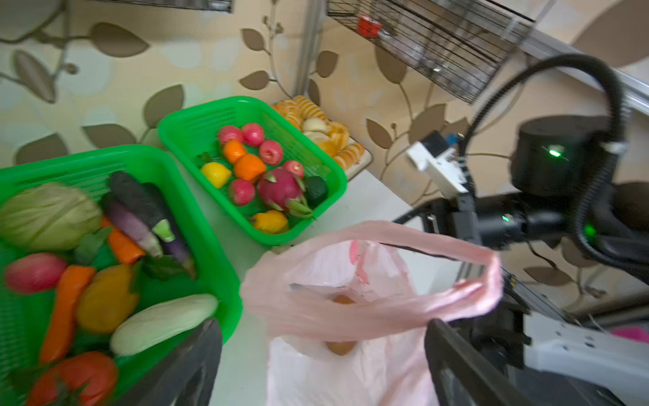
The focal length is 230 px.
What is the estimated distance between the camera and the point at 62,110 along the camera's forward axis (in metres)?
0.391

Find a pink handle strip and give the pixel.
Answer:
[368, 309]

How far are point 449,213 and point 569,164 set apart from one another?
0.105 meters

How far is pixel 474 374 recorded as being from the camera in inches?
2.58

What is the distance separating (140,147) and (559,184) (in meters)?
0.598

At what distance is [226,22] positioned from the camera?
50.6 cm

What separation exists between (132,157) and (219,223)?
0.185m

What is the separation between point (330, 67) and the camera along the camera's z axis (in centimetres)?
71.5

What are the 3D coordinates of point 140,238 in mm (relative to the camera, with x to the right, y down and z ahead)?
(-296, 53, 363)

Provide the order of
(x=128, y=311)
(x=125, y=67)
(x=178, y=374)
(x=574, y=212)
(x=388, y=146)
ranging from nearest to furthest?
(x=178, y=374), (x=574, y=212), (x=128, y=311), (x=125, y=67), (x=388, y=146)

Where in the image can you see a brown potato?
(342,346)

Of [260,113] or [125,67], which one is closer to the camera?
[125,67]

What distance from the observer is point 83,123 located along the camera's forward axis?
423 mm

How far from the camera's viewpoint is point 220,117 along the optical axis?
564 mm

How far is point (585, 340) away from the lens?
30.7 cm

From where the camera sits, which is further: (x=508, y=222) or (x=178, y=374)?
(x=508, y=222)

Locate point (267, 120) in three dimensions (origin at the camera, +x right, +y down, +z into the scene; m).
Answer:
(-0.149, -0.204, 0.598)

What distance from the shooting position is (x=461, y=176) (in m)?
0.268

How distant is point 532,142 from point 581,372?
308mm

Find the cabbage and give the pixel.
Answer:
[49,214]
